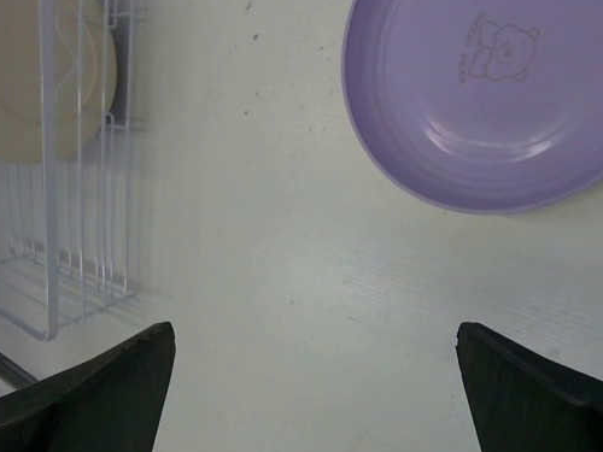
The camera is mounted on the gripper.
To reach the rack at 50,262, does the lavender plate at 502,87 need to go left or right, judging by the image? -> Left
camera-relative depth of the lavender plate at 502,87 versus the rack at 50,262: farther or closer? -> Closer
Down or up in the picture: which way must the lavender plate at 502,87 go to end up at the rack at 50,262? -> Down
